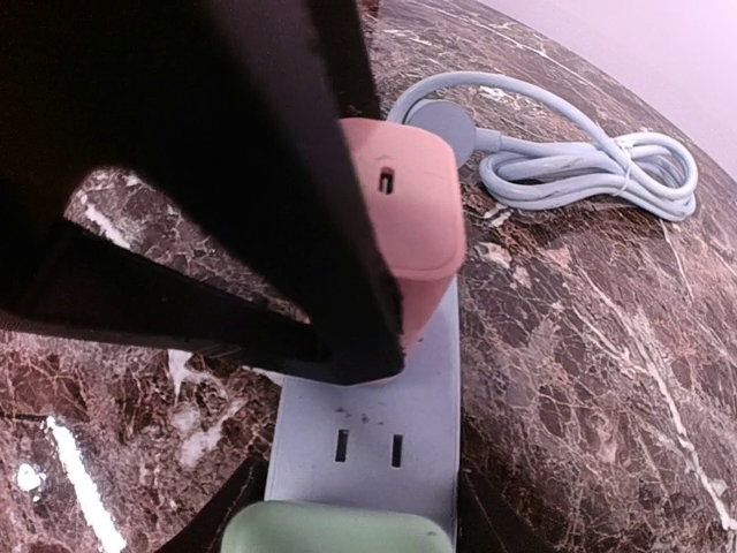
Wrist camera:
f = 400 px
Query: If a second camera were placed far out along the first camera's view direction, facing back at it, which object would it see as closer, the strip near 369,422 or the green plug near 334,532?
Result: the strip
Query: If y coordinates were measured upward from the bottom edge of the photo, which of the strip near 369,422 or the pink plug near 416,206 would have the smaller y?
Result: the strip
Query: Does the green plug near 334,532 miss out on being the less distant of it and the strip near 369,422 from the lens?
Result: no
